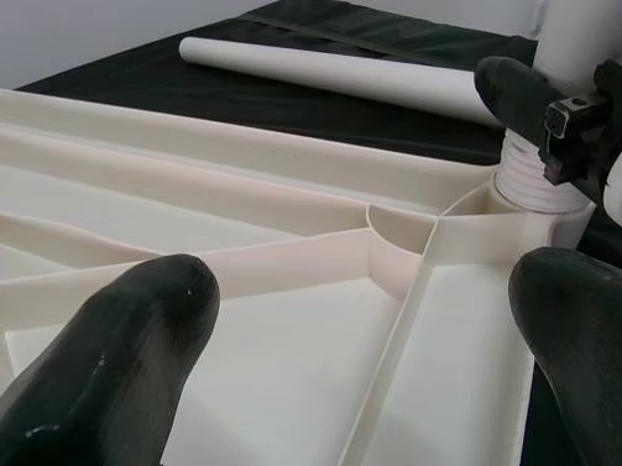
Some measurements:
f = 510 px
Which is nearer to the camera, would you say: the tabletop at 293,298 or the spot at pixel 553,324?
spot at pixel 553,324
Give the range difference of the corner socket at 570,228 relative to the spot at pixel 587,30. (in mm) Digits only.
50
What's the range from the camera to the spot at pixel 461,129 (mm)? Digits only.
350
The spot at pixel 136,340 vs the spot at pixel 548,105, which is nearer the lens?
spot at pixel 136,340
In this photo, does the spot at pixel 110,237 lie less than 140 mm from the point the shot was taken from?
no
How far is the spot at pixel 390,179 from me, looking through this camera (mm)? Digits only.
275
